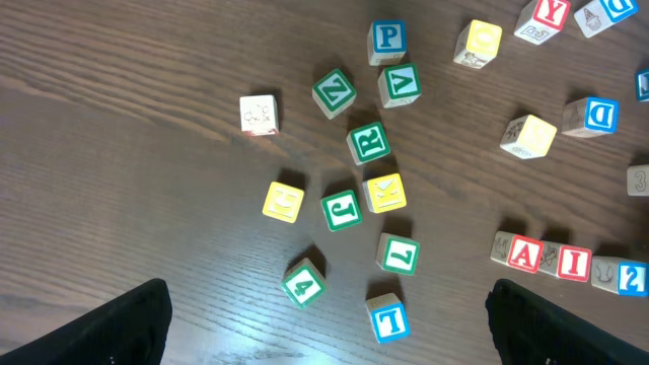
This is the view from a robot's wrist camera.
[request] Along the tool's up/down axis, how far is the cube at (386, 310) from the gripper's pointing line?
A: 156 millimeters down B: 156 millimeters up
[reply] A
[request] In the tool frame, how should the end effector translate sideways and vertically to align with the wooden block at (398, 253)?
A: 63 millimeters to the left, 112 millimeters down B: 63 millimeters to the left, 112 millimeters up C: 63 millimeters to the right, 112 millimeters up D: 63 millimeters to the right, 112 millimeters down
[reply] D
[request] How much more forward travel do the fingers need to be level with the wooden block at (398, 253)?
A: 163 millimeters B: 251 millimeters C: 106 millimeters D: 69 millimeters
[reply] A
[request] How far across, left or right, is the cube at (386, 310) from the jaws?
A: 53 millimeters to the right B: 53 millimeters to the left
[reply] A
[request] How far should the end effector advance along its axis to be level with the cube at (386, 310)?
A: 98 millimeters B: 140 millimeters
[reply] B
